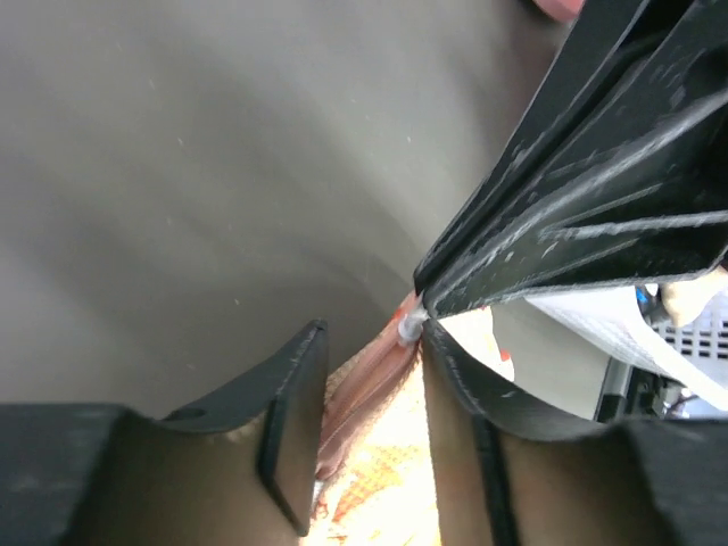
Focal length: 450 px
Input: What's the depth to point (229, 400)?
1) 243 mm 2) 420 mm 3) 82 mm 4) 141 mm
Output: 3) 82 mm
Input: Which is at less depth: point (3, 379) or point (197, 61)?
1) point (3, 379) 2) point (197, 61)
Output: 1) point (3, 379)
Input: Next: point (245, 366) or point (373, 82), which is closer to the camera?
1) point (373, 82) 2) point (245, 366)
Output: 2) point (245, 366)
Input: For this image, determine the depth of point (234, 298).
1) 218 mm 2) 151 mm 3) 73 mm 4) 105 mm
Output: 1) 218 mm
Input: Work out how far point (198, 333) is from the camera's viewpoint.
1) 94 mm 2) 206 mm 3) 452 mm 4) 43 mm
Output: 2) 206 mm
